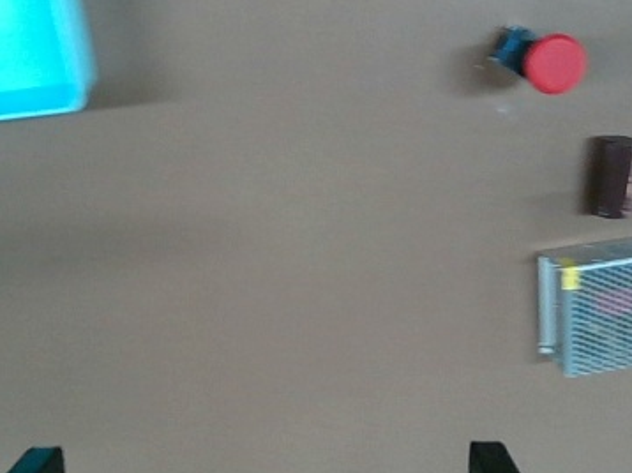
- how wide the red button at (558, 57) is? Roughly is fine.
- The red button at (558, 57): about 4 cm.
